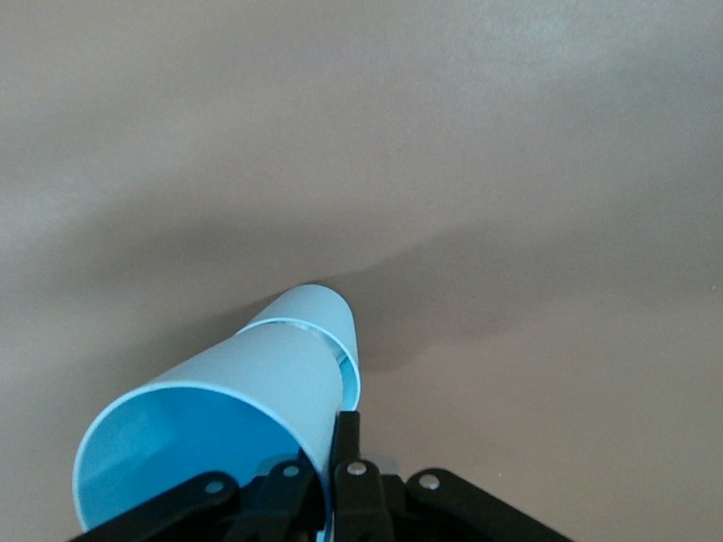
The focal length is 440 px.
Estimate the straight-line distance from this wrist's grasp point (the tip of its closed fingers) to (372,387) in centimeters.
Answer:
16.0

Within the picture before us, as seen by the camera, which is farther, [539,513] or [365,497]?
[539,513]

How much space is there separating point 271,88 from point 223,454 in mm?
205

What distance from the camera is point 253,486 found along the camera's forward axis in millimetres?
118

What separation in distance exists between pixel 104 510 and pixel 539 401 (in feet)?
0.908

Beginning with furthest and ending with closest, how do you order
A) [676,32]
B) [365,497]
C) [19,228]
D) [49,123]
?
[19,228], [49,123], [676,32], [365,497]

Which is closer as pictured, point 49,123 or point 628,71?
point 628,71

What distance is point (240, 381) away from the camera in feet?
0.434

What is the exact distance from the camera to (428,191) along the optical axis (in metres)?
0.276

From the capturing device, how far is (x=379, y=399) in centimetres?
32.3

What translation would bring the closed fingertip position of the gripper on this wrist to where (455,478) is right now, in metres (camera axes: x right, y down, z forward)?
(0.034, -0.007, -0.053)

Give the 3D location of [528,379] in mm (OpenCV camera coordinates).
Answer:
(117, 77, 313)

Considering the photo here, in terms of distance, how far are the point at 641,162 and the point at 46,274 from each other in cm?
40.0

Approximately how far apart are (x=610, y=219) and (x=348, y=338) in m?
0.183

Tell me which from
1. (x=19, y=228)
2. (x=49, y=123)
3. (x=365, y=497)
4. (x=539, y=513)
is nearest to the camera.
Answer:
(x=365, y=497)

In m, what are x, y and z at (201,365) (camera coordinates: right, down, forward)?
(-0.052, 0.030, 0.141)

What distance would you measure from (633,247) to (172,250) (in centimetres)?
30.3

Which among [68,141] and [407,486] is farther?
[68,141]

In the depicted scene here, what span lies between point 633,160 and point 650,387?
162mm

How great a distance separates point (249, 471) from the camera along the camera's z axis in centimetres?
19.0

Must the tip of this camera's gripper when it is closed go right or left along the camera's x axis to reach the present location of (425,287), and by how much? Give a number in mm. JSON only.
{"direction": "right", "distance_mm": 52}

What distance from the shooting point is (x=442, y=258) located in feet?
0.947

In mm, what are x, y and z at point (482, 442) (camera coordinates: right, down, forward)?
(90, 129, 331)

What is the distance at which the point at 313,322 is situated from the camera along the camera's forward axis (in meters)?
0.211

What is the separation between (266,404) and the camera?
125 mm

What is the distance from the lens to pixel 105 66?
0.260 meters

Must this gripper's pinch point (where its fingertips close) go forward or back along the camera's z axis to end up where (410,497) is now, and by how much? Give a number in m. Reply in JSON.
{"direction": "back", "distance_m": 0.056}
